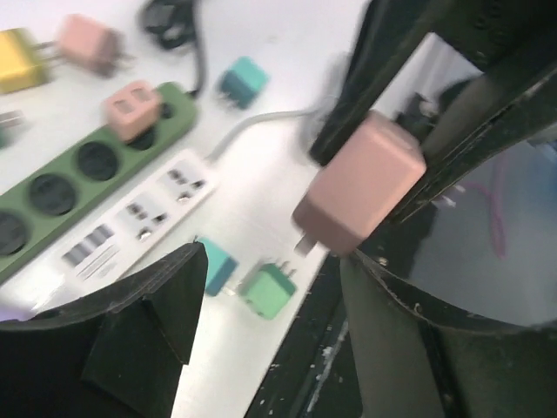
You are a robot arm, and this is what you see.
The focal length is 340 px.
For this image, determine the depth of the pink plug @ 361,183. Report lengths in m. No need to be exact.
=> 0.11m.
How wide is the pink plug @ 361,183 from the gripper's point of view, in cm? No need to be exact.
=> 3cm.
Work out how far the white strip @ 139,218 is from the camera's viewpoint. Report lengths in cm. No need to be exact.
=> 30cm.
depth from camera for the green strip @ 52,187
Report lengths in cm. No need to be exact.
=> 28cm.
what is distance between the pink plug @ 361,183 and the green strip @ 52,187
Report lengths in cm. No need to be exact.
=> 27cm.
